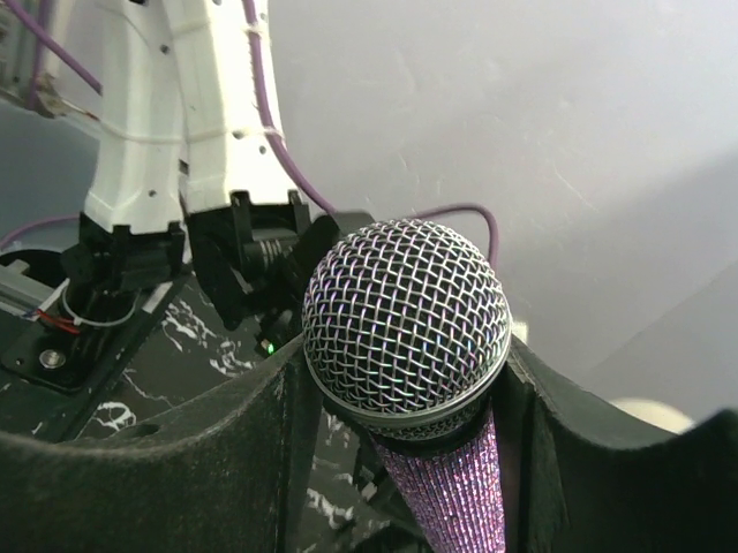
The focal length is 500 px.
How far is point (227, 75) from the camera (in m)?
0.327
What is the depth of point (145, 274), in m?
0.455
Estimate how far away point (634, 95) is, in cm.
67.5
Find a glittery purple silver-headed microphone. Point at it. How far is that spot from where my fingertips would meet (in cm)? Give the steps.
Where the fingertips would meet: at (408, 340), depth ≈ 14.9 cm
Glittery purple silver-headed microphone: at (404, 313), depth ≈ 10.3 cm
Ahead = object depth - fingertip depth = 10.3 - 14.9 = -4.6 cm
Right of the fingertips ≈ 0.2 cm
Down from the fingertips ≈ -1.1 cm
Total distance = √(ahead² + right² + down²) = √((-4.6)² + 0.2² + (-1.1)²) = 4.7 cm
